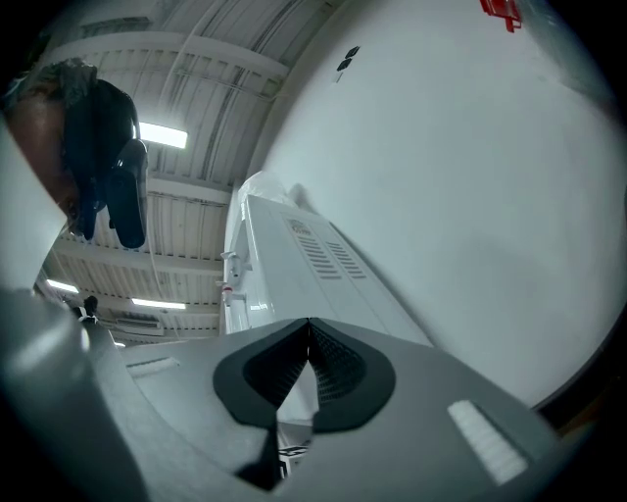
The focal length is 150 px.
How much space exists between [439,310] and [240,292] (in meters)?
0.450

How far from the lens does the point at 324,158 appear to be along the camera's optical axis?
0.601 metres

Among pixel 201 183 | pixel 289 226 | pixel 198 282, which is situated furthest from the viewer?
pixel 198 282

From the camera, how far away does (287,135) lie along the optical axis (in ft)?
3.415

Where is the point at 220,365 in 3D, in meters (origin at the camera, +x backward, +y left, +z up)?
(-0.049, 0.040, -0.052)

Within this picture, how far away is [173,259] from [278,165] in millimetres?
2873

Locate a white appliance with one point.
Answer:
(295, 266)

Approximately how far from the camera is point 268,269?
18.6cm

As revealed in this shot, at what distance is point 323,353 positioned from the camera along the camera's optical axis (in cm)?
8.6

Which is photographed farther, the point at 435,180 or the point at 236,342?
the point at 435,180

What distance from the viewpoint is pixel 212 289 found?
3151 mm

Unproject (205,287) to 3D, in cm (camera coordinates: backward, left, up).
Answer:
(-303.3, 251.2, -94.9)

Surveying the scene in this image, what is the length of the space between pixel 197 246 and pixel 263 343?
3.244 meters

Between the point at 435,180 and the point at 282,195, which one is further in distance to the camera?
the point at 282,195

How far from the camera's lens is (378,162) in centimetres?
38.2

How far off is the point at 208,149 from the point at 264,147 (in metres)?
0.885

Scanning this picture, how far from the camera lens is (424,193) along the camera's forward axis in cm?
27.4

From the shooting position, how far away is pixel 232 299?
0.327 metres
